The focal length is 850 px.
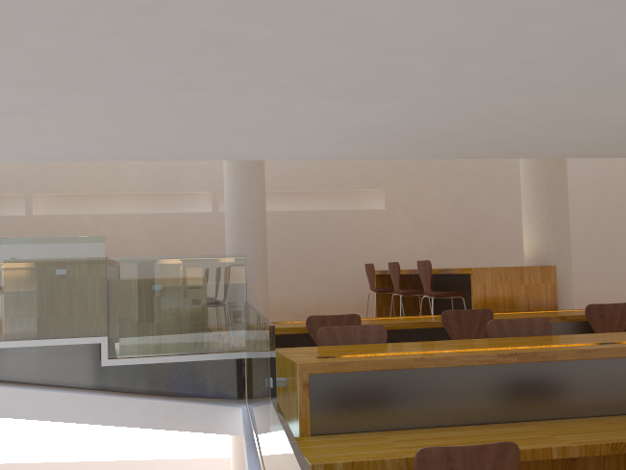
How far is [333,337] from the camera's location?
4.63m

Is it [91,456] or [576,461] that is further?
[91,456]

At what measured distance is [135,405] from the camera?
6.51m

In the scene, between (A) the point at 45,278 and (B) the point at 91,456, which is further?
(B) the point at 91,456

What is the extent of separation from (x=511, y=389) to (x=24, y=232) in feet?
24.7

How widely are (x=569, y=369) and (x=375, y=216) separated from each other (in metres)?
6.98

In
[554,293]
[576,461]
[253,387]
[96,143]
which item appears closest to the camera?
[96,143]

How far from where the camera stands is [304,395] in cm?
368

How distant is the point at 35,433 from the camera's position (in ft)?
33.0

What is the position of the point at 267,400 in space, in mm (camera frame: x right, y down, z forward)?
(-206, 752, 3900)

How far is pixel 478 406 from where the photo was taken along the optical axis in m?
3.84

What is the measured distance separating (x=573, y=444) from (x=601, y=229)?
7.10 m

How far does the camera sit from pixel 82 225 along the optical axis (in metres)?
10.1

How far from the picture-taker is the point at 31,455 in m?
10.0

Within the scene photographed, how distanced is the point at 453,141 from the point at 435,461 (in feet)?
5.43

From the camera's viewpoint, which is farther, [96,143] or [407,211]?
[407,211]

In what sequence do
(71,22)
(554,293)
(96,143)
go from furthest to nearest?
1. (554,293)
2. (96,143)
3. (71,22)

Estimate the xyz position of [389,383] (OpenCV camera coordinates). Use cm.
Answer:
(34, 65, 377)

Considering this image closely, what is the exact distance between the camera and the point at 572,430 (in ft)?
11.9

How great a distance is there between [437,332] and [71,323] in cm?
292

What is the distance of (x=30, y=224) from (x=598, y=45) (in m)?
9.80

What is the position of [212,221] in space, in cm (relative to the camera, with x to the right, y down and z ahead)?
(-124, -17, 1044)

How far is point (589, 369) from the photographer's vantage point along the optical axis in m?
3.95
